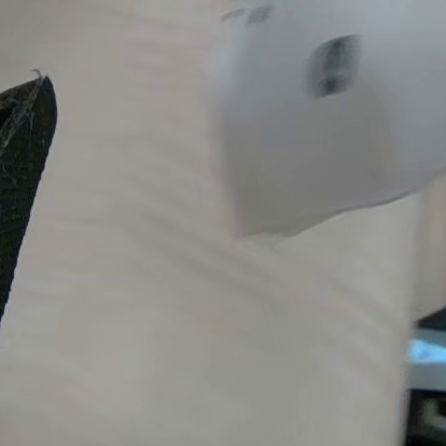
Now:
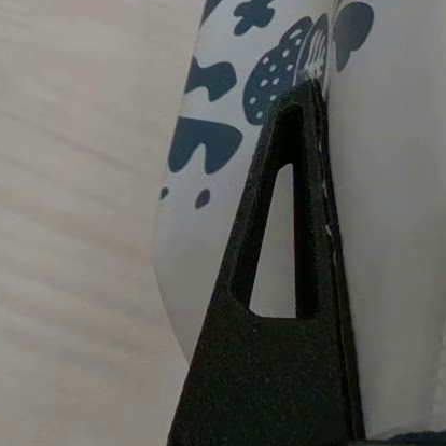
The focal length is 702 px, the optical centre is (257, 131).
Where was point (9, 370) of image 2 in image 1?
[181, 284]
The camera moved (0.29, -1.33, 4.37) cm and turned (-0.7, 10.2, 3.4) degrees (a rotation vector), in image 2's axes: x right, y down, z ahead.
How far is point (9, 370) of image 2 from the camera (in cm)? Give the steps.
In image 1: (181, 284)
Lens distortion: small
Corrected for the turn = (181, 284) rotated by (0.7, -10.2, -3.4) degrees = (61, 288)
Parallax in y = 288 − 370 = -82 px
Pixels from centre = 288 − 131 = 157 px
Depth = (focal length × move down − pixels from centre × move ahead) ÷ parallax = (702 × (-1.33) − 157 × 4.37) ÷ (-82) = (-933.66 − 686.09) ÷ (-82) = -1619.75 ÷ (-82) = 19.8 cm
